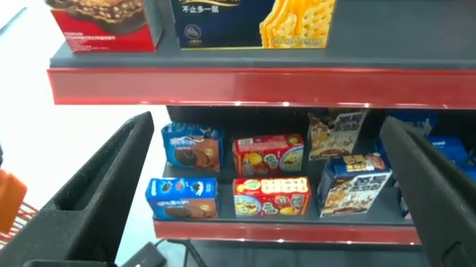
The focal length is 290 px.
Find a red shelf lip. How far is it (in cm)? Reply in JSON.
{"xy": [307, 87], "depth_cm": 29.4}
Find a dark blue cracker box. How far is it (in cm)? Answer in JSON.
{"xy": [181, 197], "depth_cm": 52.1}
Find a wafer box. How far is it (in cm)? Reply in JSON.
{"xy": [246, 12], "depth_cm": 27.2}
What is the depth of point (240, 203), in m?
0.540
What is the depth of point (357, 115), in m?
0.582
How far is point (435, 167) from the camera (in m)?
0.096
